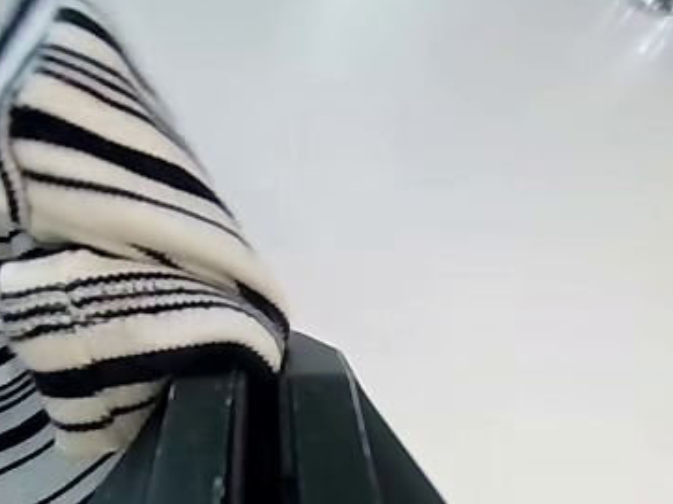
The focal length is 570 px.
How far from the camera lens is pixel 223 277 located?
8.0 cm

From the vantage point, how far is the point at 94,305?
6.8cm

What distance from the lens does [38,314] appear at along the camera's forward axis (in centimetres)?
6.7

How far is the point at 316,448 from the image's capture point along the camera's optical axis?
6.2 centimetres

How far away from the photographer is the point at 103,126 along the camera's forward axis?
80mm

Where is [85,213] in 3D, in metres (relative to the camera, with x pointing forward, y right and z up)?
(0.072, -0.033, 0.005)

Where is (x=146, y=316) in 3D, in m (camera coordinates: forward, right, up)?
(0.069, -0.024, -0.008)

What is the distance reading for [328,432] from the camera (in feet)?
0.209

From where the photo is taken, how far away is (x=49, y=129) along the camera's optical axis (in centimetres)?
7.6

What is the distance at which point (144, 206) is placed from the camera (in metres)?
0.076

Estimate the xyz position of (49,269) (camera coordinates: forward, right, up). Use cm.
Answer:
(6.9, -3.7, -0.2)

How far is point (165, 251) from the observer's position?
7.6 cm
